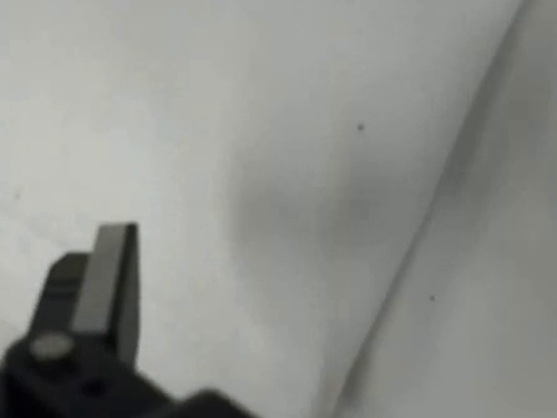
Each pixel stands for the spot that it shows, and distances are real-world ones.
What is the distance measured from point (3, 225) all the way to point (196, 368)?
0.202 feet

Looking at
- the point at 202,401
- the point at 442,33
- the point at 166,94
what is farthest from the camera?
the point at 166,94

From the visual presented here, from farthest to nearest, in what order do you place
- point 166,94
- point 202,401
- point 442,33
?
point 166,94
point 442,33
point 202,401

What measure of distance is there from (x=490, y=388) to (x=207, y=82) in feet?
0.305

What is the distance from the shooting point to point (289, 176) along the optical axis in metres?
0.205

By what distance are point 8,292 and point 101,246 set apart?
0.100 metres

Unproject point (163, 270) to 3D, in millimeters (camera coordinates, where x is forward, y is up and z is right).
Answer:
(221, -15, -28)

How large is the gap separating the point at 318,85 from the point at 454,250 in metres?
0.046

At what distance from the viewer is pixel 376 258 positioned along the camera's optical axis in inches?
8.06

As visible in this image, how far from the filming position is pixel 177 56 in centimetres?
20.3

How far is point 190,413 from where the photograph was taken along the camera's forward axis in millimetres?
98

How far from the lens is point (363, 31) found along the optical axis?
19.0 centimetres

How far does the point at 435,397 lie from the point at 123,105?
0.323 ft

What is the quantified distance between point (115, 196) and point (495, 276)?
0.293 feet

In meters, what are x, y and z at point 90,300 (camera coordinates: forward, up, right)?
(0.133, -0.013, -0.028)

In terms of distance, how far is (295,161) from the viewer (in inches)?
8.00

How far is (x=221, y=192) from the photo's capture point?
21.1 cm

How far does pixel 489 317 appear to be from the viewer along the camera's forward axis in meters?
0.205

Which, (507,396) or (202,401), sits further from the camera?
(507,396)

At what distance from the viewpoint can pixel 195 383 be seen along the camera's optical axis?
22.5cm

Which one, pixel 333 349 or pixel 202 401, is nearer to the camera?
pixel 202 401

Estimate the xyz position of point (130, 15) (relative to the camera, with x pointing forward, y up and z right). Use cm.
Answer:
(20.4, 4.4, -3.4)
